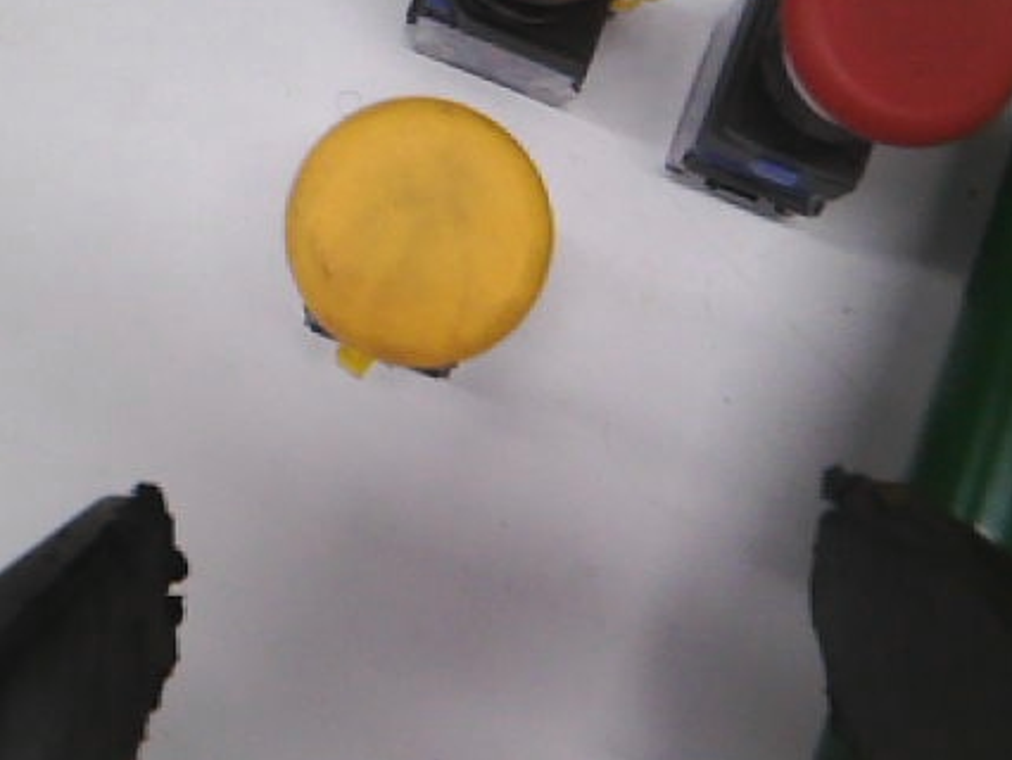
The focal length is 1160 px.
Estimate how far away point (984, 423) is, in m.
0.176
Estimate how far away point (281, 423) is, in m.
0.233
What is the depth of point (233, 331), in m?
0.234
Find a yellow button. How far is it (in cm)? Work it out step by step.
Location: (421, 224)
Edge pixels: (416, 98), (424, 366)
Size in pixels = sqrt((424 - 416)**2 + (366 - 98)**2) = 268 px
Real size ~ 3.8 cm
Depth = focal length * real size / size in pixels = 1160 * 3.8 / 268 = 16.4 cm
